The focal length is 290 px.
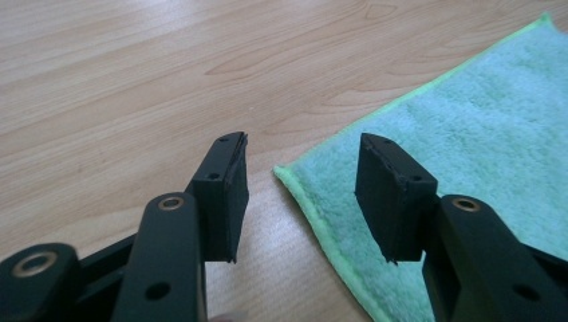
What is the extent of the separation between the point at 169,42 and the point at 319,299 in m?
0.174

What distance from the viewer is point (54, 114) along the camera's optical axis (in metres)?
0.155

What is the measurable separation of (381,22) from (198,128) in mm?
153

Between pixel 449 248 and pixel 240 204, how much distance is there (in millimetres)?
58

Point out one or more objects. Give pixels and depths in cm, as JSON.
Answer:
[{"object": "cloth", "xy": [469, 146], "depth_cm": 16.1}]

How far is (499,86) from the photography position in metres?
0.185

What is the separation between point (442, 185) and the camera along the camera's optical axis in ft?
0.484

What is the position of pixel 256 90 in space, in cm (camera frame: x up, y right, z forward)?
(4.1, -1.5, 17.1)

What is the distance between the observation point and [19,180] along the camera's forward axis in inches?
5.34

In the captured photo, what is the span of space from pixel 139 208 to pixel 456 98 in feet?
0.618

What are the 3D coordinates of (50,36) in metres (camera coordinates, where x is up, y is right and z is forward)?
(0.078, -0.148, 0.183)

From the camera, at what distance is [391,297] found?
0.120 metres

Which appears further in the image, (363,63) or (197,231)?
(363,63)

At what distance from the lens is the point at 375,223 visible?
90mm

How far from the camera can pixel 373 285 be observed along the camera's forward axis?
120mm

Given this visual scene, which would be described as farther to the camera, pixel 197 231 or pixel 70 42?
pixel 70 42

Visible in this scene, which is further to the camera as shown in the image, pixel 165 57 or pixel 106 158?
pixel 165 57

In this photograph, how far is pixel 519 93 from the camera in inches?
7.24
